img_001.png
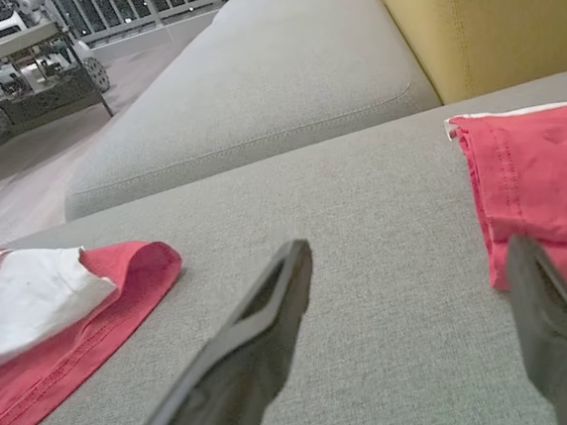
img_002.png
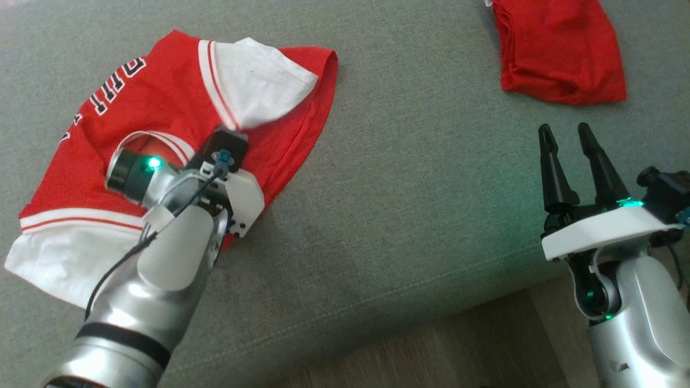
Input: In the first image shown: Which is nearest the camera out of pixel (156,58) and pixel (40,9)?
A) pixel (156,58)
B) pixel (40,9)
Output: B) pixel (40,9)
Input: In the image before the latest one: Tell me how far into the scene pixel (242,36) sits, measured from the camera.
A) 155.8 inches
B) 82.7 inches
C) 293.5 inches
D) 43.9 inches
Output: D) 43.9 inches
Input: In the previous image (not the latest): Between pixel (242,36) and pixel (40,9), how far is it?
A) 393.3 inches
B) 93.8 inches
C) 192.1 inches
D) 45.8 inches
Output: B) 93.8 inches
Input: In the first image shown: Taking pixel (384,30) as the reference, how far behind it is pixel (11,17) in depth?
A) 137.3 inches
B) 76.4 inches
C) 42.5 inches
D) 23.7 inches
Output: B) 76.4 inches
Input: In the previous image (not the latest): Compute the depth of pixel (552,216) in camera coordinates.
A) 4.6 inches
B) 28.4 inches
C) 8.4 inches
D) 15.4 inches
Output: C) 8.4 inches
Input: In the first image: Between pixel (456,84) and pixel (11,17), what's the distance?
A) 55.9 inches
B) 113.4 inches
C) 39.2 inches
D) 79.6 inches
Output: B) 113.4 inches
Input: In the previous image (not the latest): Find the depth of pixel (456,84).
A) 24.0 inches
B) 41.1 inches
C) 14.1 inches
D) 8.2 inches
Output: A) 24.0 inches
